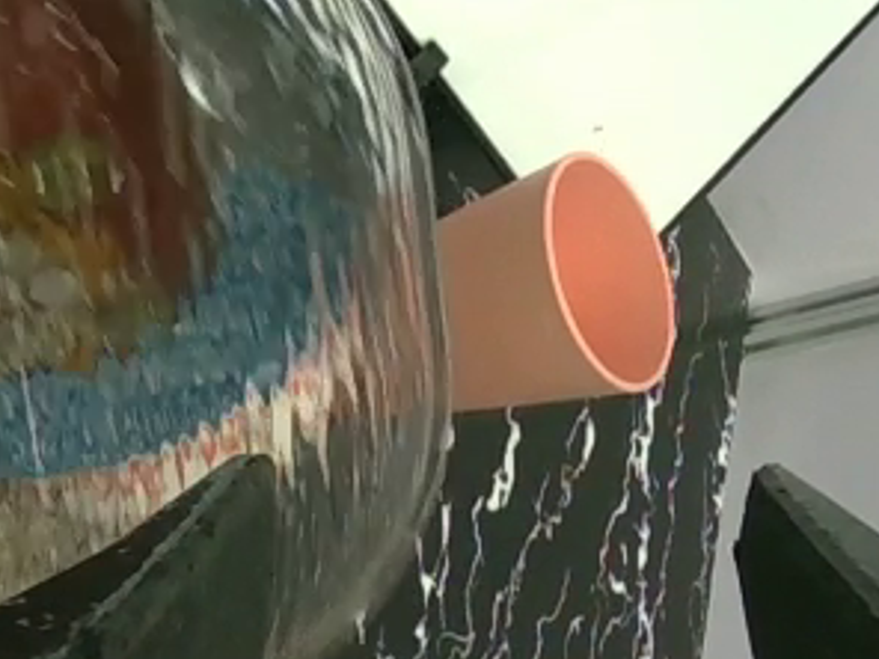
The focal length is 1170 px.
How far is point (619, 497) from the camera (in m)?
0.641
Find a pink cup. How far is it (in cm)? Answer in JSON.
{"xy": [598, 286], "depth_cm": 45.2}
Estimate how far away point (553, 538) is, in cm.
57.6
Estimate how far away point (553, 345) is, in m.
0.388
